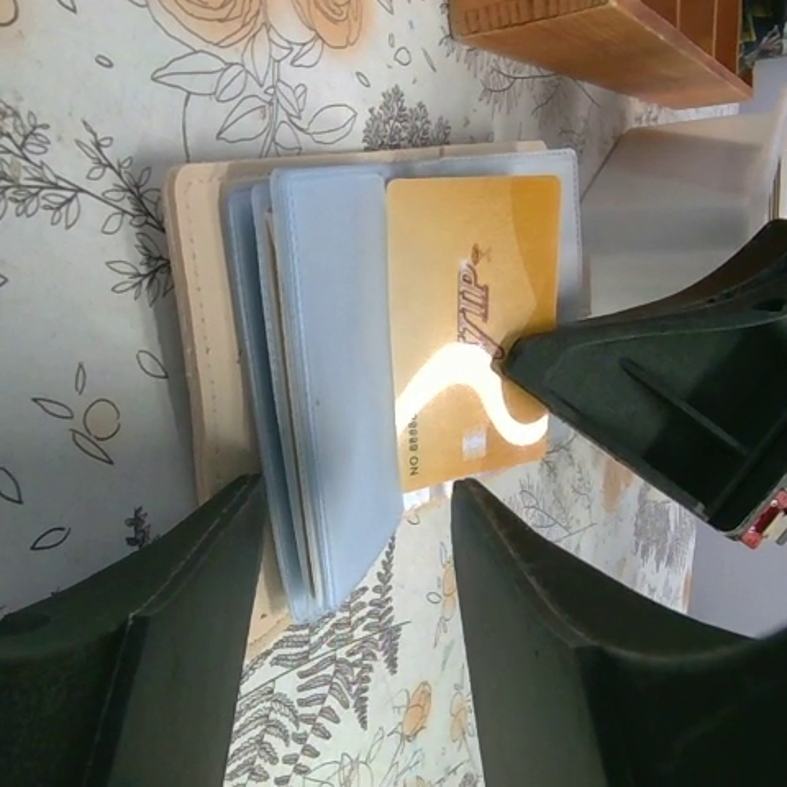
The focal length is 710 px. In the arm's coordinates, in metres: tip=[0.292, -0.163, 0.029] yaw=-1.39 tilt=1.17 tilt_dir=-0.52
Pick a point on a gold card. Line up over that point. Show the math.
Gold card: pixel (474, 225)
Spot straight below the gripper: (319, 484)
Error right in the picture: about 0.052 m
Error up in the picture: about 0.061 m
Picture right, in the arm's axes = (cos(yaw), sin(yaw)) = (cos(-1.39), sin(-1.39)) = (0.180, -0.984)
Picture up, in the arm's axes = (-sin(yaw), cos(yaw)) = (0.984, 0.180)
Move = error right * picture right + error up * picture up = 0.052 * (0.180, -0.984) + 0.061 * (0.984, 0.180) = (0.069, -0.040) m
New position = tip + move = (0.292, -0.163) + (0.069, -0.040) = (0.361, -0.203) m
Length of the move = sqrt(0.069^2 + (-0.040)^2) = 0.080 m
Lined up to begin with (within 0.02 m)? 0.080 >= 0.02, so no
